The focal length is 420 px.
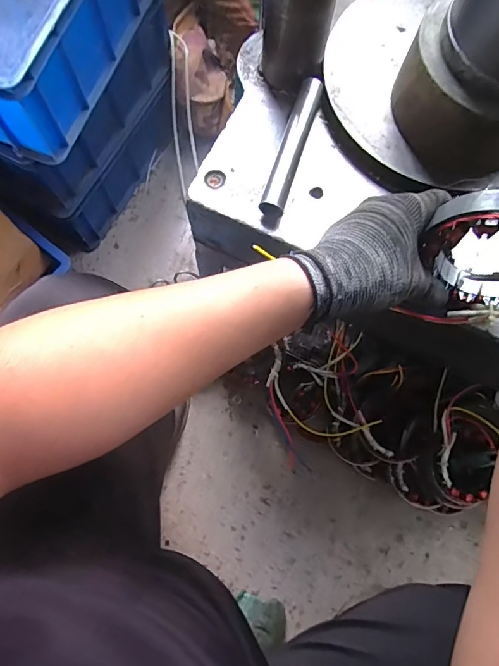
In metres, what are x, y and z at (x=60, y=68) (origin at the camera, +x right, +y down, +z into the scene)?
(-0.236, -0.329, 0.526)

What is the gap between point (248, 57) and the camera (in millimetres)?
458

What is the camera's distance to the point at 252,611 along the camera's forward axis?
698 millimetres

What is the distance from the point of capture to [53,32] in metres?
0.486

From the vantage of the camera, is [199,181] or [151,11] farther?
[151,11]

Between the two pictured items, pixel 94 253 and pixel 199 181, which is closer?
pixel 199 181

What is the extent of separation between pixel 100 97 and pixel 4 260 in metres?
0.292

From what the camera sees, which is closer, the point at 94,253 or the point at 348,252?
the point at 348,252

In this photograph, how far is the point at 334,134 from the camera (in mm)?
437

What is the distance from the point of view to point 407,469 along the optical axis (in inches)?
28.90

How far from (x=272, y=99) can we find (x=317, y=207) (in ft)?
0.442

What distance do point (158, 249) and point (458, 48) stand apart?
67.2 cm

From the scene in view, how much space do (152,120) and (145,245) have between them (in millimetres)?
248

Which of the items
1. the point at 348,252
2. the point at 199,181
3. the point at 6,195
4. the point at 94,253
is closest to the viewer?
the point at 348,252

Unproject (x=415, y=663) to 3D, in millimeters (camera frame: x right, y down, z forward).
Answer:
(131, 260, 332)

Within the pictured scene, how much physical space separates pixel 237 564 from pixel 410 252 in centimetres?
63.9

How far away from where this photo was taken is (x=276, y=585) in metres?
0.738

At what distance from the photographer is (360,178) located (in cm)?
42.6

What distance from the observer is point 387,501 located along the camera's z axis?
0.771 m

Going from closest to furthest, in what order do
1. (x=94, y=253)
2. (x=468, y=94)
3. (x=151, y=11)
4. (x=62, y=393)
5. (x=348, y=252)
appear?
(x=62, y=393), (x=348, y=252), (x=468, y=94), (x=151, y=11), (x=94, y=253)

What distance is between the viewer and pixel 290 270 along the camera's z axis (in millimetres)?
298

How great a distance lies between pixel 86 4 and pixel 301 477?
2.568ft

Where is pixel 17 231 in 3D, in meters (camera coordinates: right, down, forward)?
(-0.367, -0.160, 0.668)
